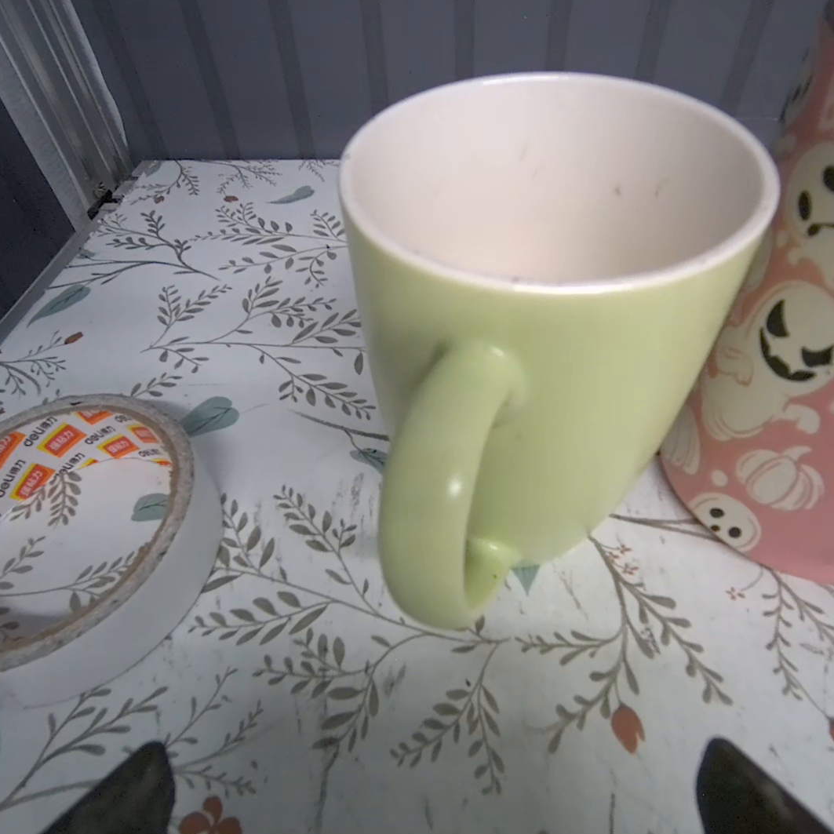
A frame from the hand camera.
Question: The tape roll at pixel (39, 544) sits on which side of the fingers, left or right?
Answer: left

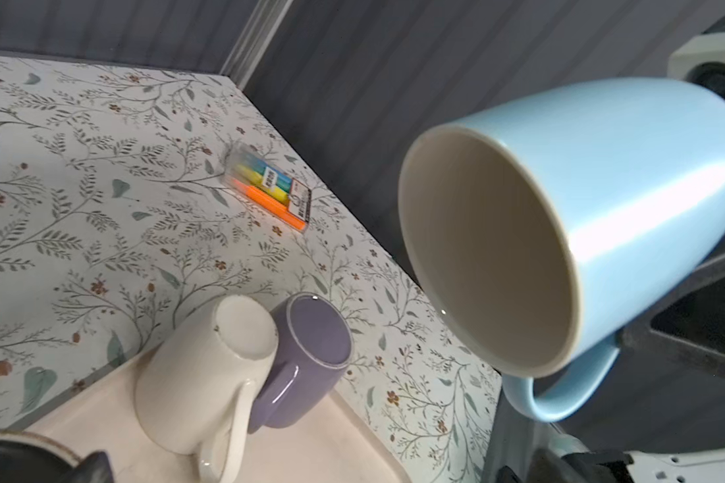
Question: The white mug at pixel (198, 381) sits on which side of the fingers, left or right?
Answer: left

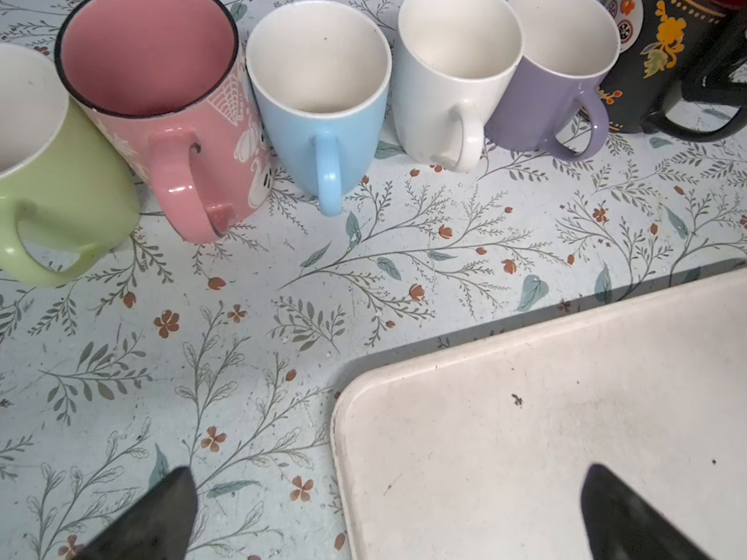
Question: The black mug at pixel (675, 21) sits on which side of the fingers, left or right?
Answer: right

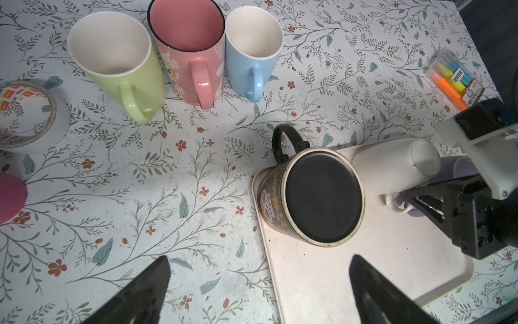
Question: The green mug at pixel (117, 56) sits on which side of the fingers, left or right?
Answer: left

